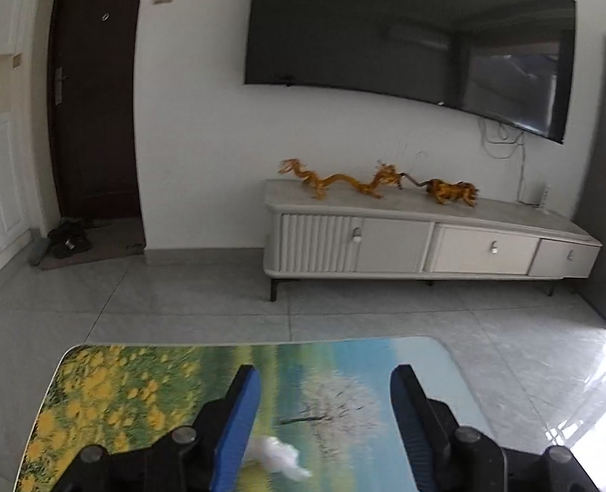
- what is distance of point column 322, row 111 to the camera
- Estimated at 125.2 cm.
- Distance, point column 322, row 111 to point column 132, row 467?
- Best guess: 134.0 cm.
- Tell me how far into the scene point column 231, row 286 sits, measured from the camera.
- That's 138.0 cm.
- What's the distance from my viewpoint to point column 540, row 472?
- Its depth is about 5.0 cm.
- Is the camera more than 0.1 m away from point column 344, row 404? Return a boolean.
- true
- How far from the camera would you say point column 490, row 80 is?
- I'd say 115.5 cm.
